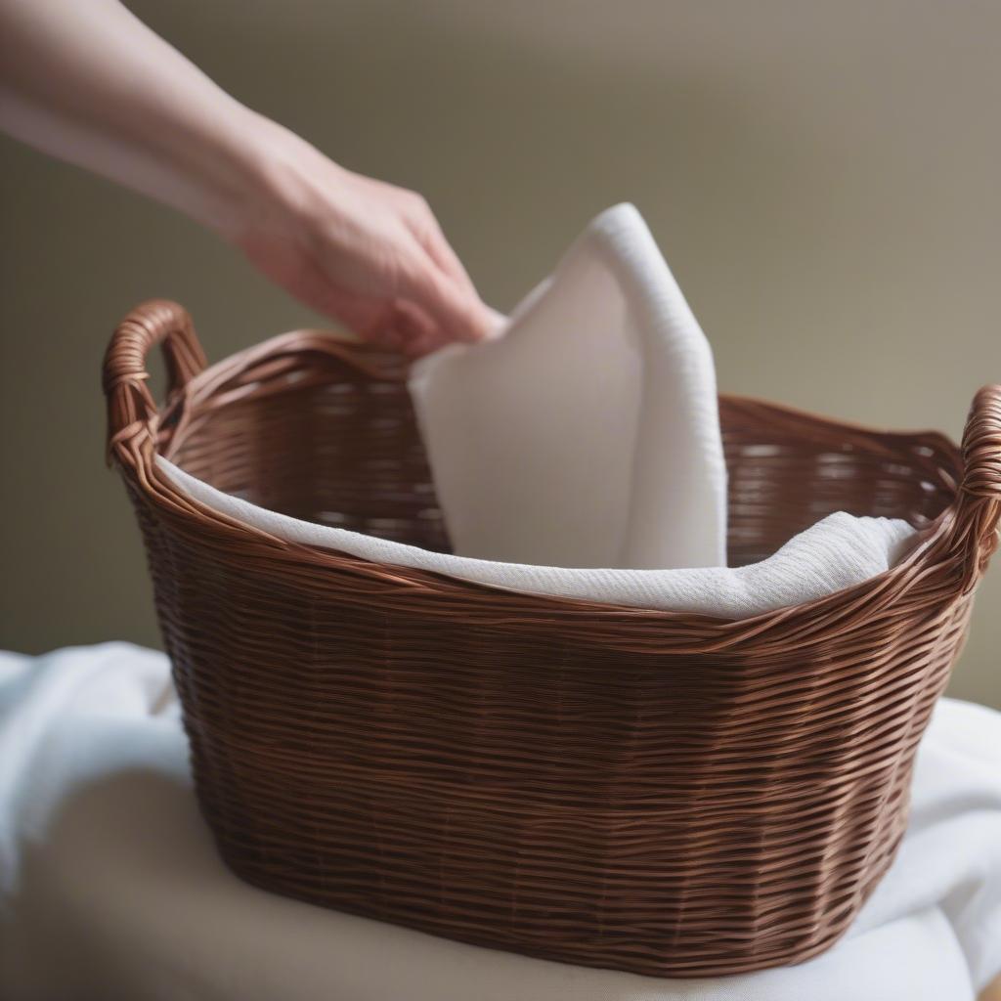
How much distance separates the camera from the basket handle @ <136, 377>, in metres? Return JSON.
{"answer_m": 0.831}
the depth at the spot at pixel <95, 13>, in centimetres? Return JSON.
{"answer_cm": 83.4}
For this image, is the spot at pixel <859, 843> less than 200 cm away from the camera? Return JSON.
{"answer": true}
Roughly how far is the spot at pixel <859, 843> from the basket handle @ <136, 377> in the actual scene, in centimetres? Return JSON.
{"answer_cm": 40.6}
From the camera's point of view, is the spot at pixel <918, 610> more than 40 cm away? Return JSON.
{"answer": true}
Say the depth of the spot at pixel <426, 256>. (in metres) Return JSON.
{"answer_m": 0.964}
